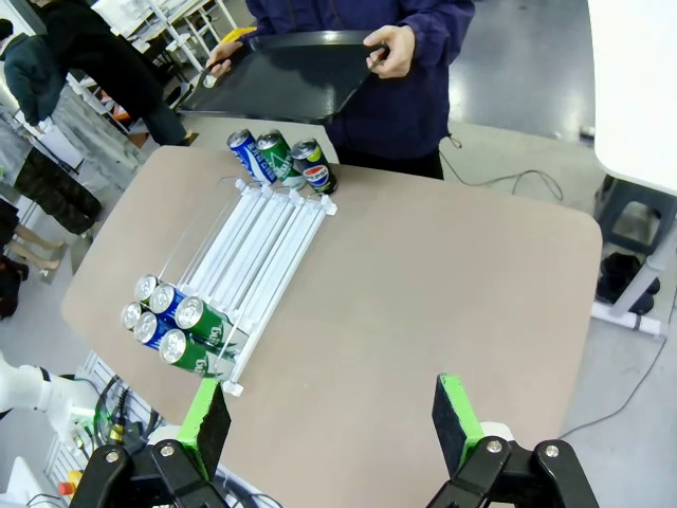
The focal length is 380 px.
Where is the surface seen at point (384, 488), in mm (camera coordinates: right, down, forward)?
(62, 307, 463)

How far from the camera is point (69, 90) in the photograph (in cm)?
169.0

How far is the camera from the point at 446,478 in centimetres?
44.3

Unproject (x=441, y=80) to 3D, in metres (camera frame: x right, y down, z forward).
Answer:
(0.211, -0.376, 0.717)

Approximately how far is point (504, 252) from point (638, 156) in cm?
36.2

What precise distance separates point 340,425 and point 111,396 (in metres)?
0.71

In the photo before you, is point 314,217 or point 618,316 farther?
point 618,316

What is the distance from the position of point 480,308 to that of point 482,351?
0.07 meters

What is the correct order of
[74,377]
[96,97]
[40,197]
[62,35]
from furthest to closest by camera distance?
[96,97] > [40,197] > [62,35] > [74,377]

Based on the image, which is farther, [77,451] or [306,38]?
[77,451]

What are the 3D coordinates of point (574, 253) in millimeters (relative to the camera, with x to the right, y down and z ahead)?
(365, -15, 521)

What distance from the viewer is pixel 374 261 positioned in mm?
632

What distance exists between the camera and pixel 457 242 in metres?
0.60

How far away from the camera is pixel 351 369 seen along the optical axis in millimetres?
561

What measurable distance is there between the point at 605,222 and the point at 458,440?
1.50 m

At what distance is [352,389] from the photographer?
546mm

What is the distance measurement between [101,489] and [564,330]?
559 mm

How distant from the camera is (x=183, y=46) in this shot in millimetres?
2534

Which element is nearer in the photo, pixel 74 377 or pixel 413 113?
pixel 413 113

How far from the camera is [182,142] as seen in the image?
2528 mm

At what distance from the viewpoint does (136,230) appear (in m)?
0.91

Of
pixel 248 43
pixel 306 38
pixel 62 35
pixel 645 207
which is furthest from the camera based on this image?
pixel 62 35

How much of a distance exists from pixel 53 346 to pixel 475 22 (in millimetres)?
3850
